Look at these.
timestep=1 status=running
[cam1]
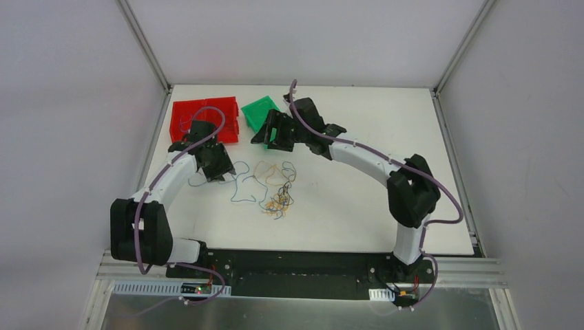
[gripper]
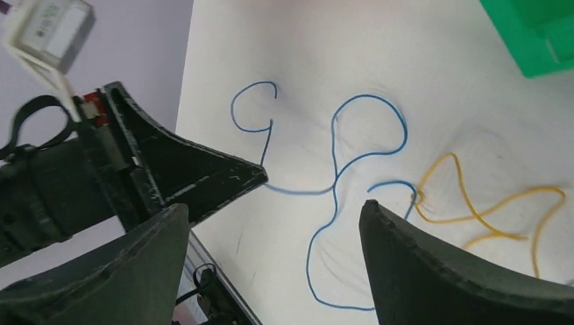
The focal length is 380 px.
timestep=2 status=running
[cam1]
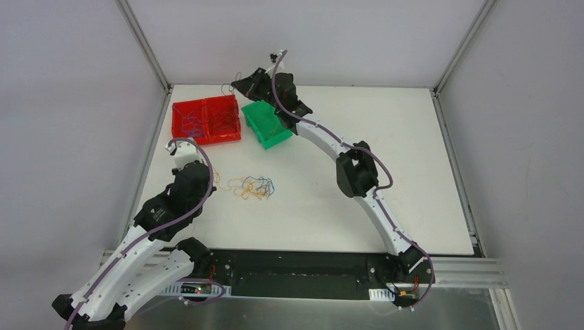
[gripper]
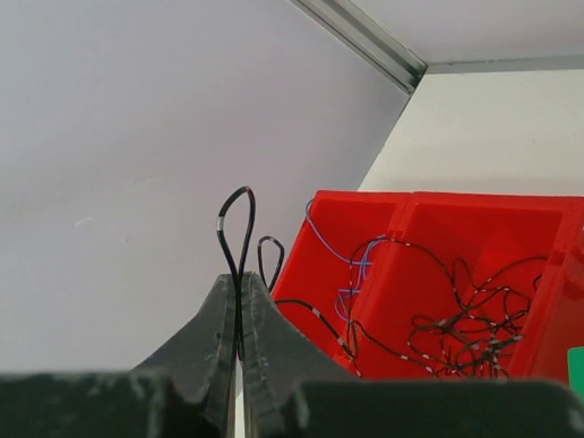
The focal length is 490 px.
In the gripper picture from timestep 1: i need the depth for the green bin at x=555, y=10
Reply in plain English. The green bin at x=555, y=10 appears at a camera distance of 181 millimeters.
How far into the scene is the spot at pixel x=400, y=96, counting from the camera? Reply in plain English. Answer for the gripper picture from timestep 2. Seen from the camera, the spot at pixel x=400, y=96 lies at a depth of 612 millimeters.
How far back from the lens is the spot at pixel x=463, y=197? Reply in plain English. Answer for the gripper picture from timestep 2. Relative to the camera, the spot at pixel x=463, y=197 sits at a depth of 321 millimeters.
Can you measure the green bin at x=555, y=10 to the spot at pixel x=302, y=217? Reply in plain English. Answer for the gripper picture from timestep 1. The spot at pixel x=302, y=217 lies at a distance from the green bin at x=555, y=10 of about 261 millimeters.
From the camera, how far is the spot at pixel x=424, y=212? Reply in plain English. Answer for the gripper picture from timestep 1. The spot at pixel x=424, y=212 sits 278 millimeters from the camera.
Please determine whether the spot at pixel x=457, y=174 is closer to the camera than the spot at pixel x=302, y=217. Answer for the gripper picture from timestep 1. Yes
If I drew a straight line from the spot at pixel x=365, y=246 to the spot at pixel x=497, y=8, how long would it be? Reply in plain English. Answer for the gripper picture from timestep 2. A straight line from the spot at pixel x=365, y=246 to the spot at pixel x=497, y=8 would be 222 millimeters long.
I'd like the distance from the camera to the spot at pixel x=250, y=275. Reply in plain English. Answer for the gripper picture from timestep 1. Measured from the camera, the spot at pixel x=250, y=275 is 462 millimeters away.
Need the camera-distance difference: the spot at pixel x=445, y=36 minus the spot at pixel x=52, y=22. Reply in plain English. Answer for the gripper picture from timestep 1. The spot at pixel x=445, y=36 sits deeper in the scene than the spot at pixel x=52, y=22, by 56 millimeters.
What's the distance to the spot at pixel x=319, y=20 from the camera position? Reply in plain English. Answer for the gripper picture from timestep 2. The spot at pixel x=319, y=20 sits 549 millimeters from the camera.
